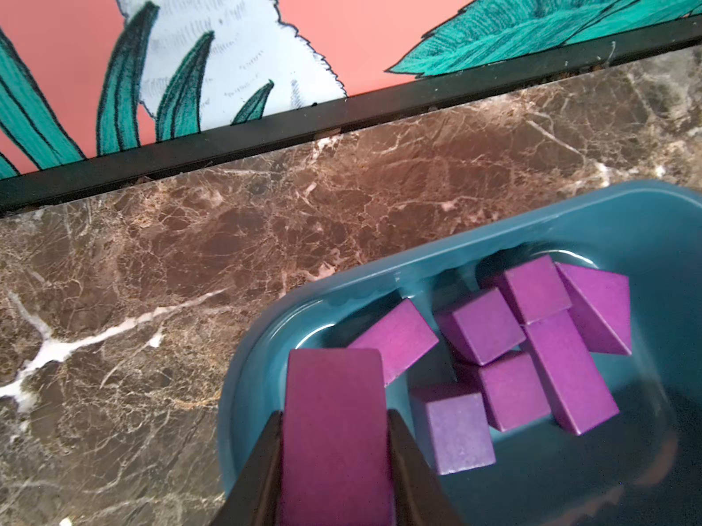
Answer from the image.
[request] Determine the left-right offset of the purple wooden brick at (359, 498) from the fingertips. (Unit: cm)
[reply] 0.6 cm right
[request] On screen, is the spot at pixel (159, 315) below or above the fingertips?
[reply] above
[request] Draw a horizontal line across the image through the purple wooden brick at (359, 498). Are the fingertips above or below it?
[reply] above
